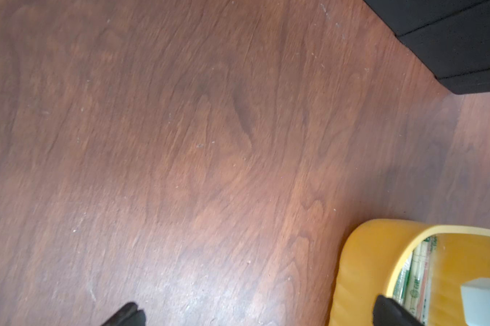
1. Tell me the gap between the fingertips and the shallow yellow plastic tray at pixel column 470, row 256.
265 millimetres
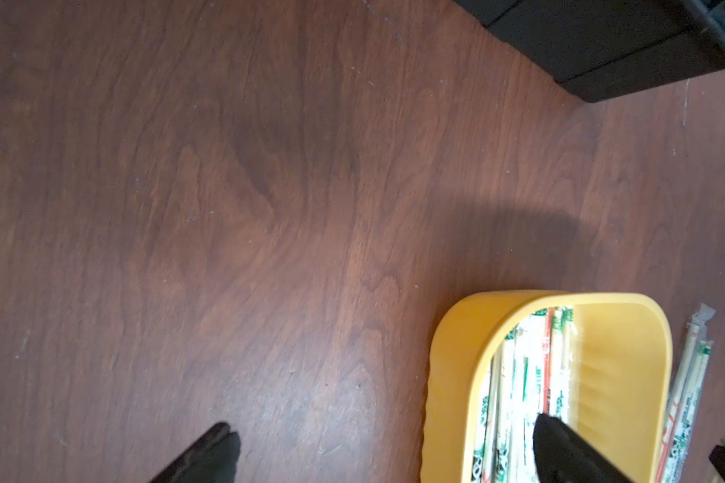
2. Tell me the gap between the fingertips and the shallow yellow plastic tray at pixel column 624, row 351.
221 millimetres
